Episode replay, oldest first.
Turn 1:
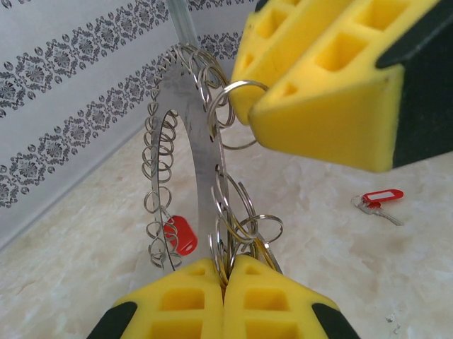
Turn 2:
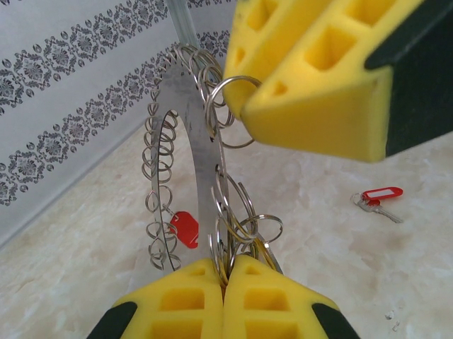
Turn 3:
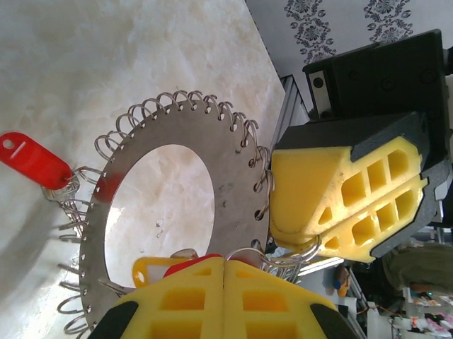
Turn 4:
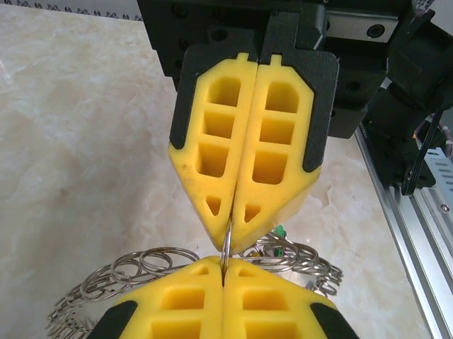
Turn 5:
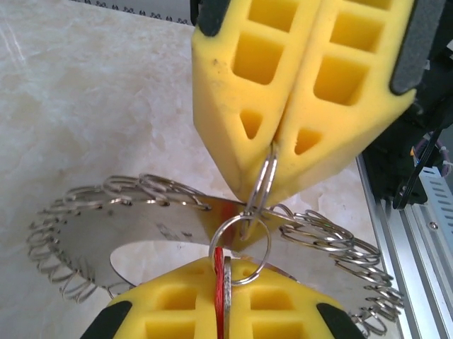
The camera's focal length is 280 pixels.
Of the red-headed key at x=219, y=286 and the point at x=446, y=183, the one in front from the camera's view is the red-headed key at x=219, y=286.
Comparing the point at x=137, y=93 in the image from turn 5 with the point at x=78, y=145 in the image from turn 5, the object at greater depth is the point at x=137, y=93 in the image from turn 5.
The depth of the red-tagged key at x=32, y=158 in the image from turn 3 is 18.1 cm.
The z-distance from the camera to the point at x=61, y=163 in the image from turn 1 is 57.1 cm.
